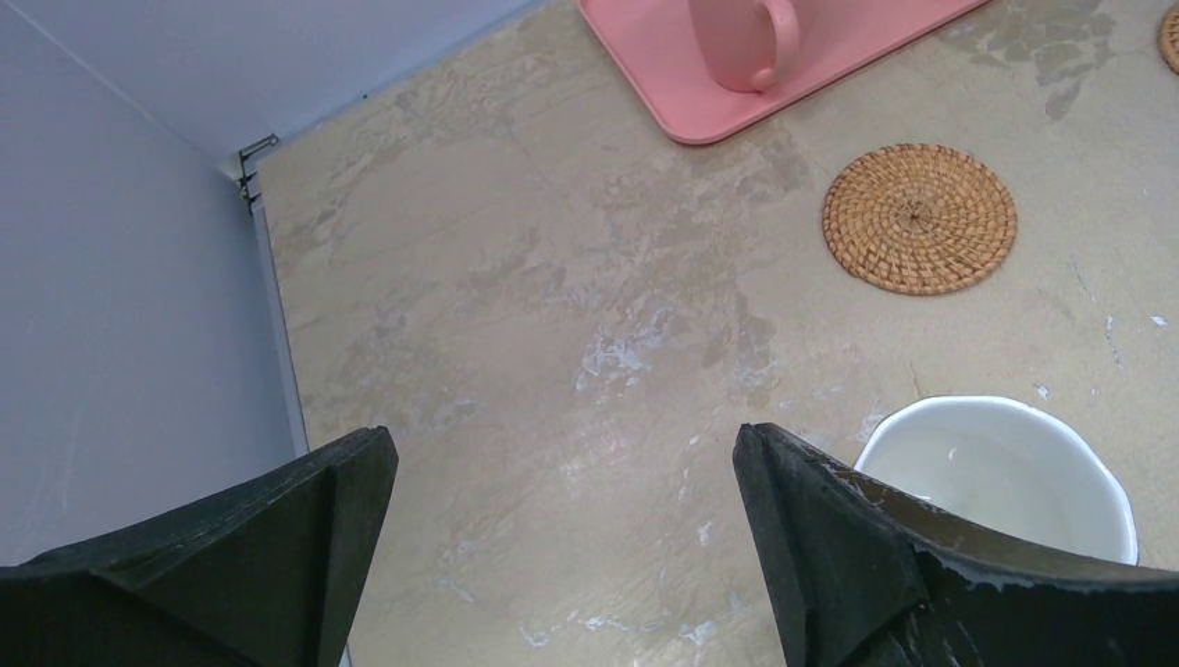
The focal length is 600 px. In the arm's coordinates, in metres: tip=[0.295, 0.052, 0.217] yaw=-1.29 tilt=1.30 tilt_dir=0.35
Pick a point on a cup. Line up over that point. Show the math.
Cup: at (976, 452)
Where the gripper would land: (681, 546)
Offset right in the image ≈ 0.124 m
Offset up in the image ≈ 0.016 m
Image right, in the arm's axes = (cos(yaw), sin(yaw)) = (cos(-1.29), sin(-1.29)) = (0.277, -0.961)
Image up, in the arm's axes = (-sin(yaw), cos(yaw)) = (0.961, 0.277)
Move = offset right * image right + offset up * image up = 0.124 * (0.277, -0.961) + 0.016 * (0.961, 0.277) = (0.050, -0.115) m
New position = tip + move = (0.295, 0.052) + (0.050, -0.115) = (0.345, -0.063) m
Distance to move = sqrt(0.050^2 + (-0.115)^2) = 0.125 m
Lined up already (within 0.02 m)? 0.125 >= 0.02, so no
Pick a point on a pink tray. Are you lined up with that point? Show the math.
Pink tray: at (857, 28)
Where the gripper would land: (681, 546)
Offset right in the image ≈ 0.153 m
Offset up in the image ≈ 0.349 m
Image right, in the arm's axes = (cos(yaw), sin(yaw)) = (cos(-1.29), sin(-1.29)) = (0.277, -0.961)
Image up, in the arm's axes = (-sin(yaw), cos(yaw)) = (0.961, 0.277)
Move = offset right * image right + offset up * image up = 0.153 * (0.277, -0.961) + 0.349 * (0.961, 0.277) = (0.378, -0.050) m
New position = tip + move = (0.295, 0.052) + (0.378, -0.050) = (0.673, 0.002) m
Distance to move = sqrt(0.378^2 + (-0.050)^2) = 0.381 m
Lined up (within 0.02 m)? 0.381 >= 0.02, so no
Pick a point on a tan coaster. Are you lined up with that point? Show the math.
Tan coaster: at (919, 209)
Where the gripper would land: (681, 546)
Offset right in the image ≈ 0.159 m
Offset up in the image ≈ 0.188 m
Image right, in the arm's axes = (cos(yaw), sin(yaw)) = (cos(-1.29), sin(-1.29)) = (0.277, -0.961)
Image up, in the arm's axes = (-sin(yaw), cos(yaw)) = (0.961, 0.277)
Move = offset right * image right + offset up * image up = 0.159 * (0.277, -0.961) + 0.188 * (0.961, 0.277) = (0.225, -0.101) m
New position = tip + move = (0.295, 0.052) + (0.225, -0.101) = (0.520, -0.049) m
Distance to move = sqrt(0.225^2 + (-0.101)^2) = 0.247 m
Lined up (within 0.02 m)? 0.247 >= 0.02, so no
